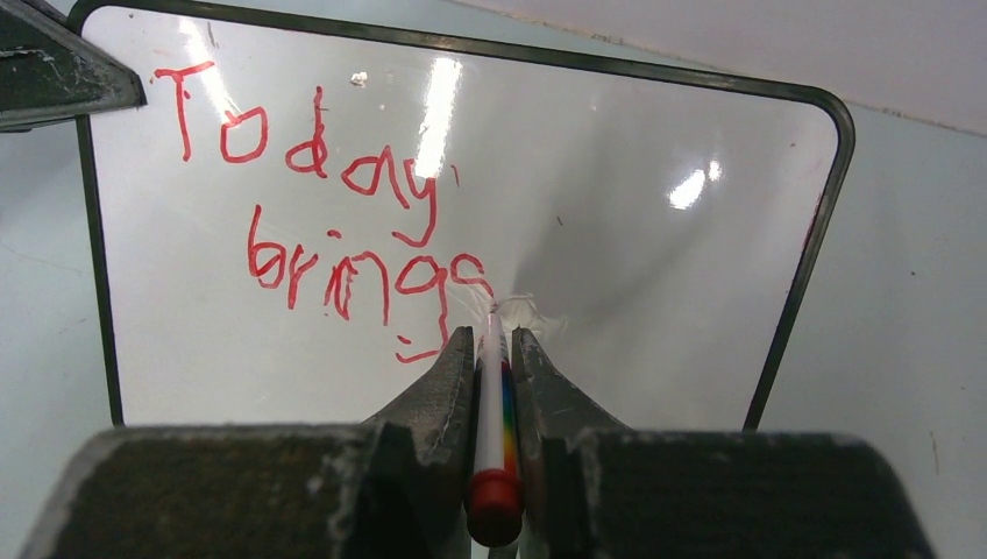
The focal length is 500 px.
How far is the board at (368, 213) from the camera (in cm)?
20.3
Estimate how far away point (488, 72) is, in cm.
18.4
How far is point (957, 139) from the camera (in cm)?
42.9
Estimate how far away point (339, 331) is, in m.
0.218
